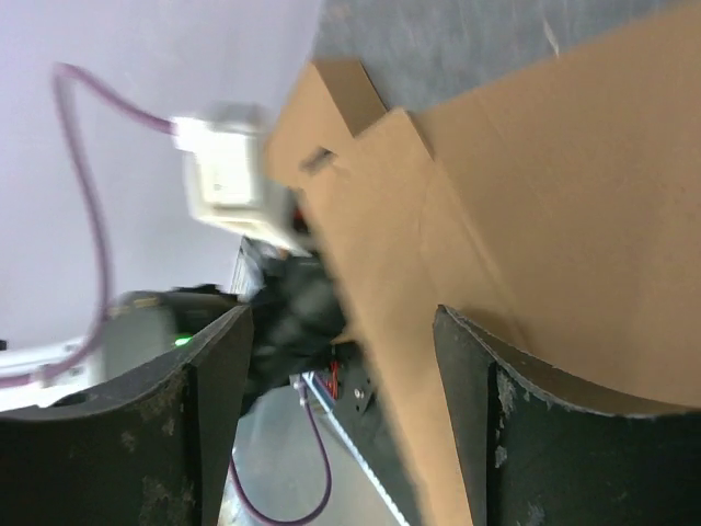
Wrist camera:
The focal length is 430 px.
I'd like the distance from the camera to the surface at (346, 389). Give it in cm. roughly 50.5 cm
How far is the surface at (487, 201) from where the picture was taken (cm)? roughly 15.8 cm
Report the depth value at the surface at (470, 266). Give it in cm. roughly 15.9 cm
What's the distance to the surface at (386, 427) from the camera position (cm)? roughly 45.6 cm
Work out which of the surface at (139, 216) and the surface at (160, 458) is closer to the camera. the surface at (160, 458)
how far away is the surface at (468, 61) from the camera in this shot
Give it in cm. roughly 38.4 cm
